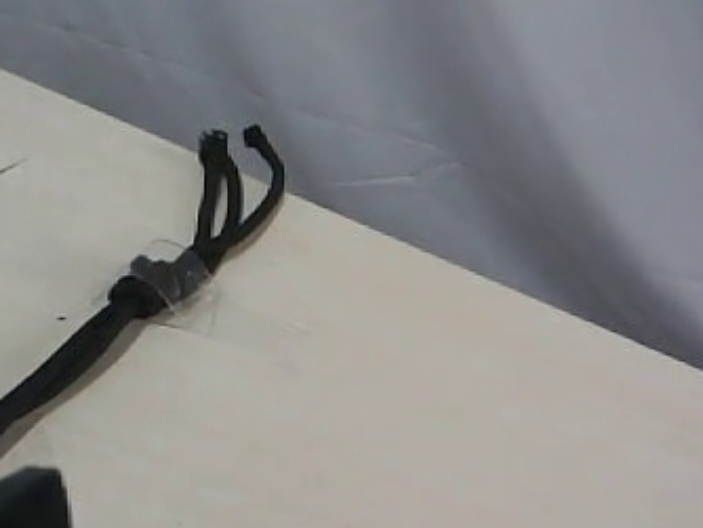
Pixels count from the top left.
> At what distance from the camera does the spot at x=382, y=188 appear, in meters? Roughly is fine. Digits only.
1.04
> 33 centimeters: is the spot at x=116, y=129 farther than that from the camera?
Yes.
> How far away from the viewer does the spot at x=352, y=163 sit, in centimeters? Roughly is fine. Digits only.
104
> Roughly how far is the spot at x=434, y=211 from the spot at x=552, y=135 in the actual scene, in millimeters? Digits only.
154
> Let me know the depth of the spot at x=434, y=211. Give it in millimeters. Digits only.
1024
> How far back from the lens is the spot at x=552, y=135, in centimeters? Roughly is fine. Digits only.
92
